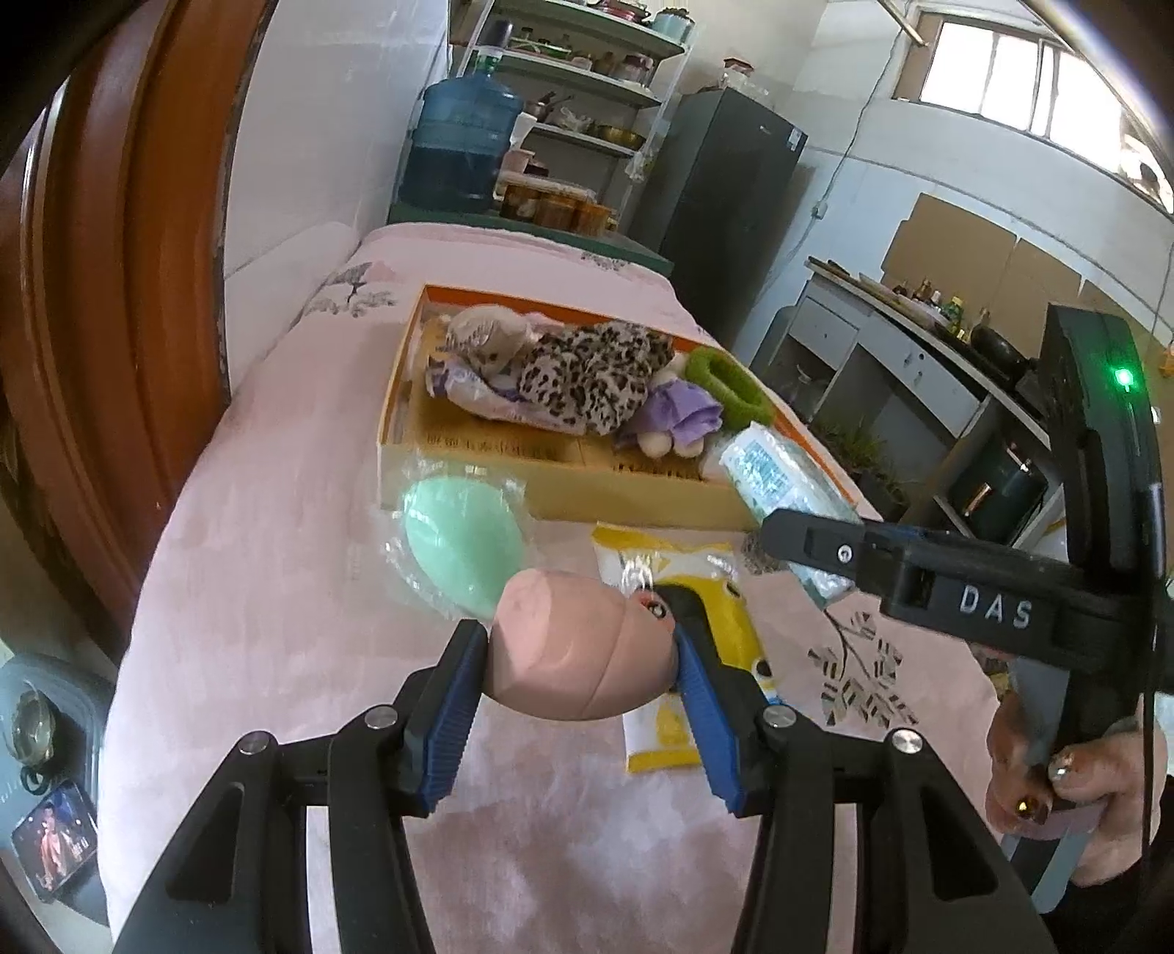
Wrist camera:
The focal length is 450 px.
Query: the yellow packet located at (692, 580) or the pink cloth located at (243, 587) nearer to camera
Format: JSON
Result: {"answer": "pink cloth"}
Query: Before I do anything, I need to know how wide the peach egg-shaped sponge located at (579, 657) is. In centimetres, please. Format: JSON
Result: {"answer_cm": 4.6}
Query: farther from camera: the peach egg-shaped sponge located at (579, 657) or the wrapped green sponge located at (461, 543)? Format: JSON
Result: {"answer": "wrapped green sponge"}
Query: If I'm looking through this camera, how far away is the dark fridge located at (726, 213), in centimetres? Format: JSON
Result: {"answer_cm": 185.6}
